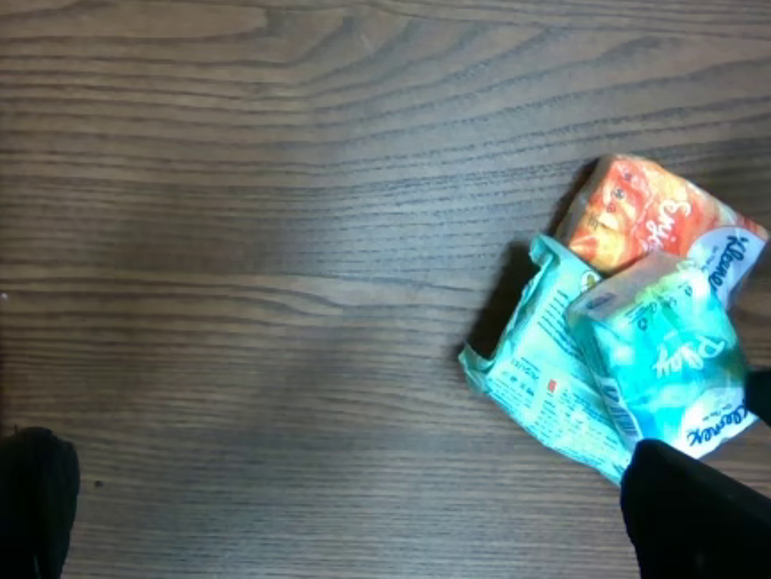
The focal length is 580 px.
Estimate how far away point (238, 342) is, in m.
0.267
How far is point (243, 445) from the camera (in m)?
0.267
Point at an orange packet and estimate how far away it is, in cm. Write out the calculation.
Location: (641, 211)
Edge pixels: (581, 190), (740, 281)
Size in the image = sqrt((740 - 581)^2 + (281 - 190)^2) = 183 px
True size: about 8.0 cm
Depth = focal length * true size / size in the image = 580 * 8.0 / 183 = 25.4 cm
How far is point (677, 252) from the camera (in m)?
0.250
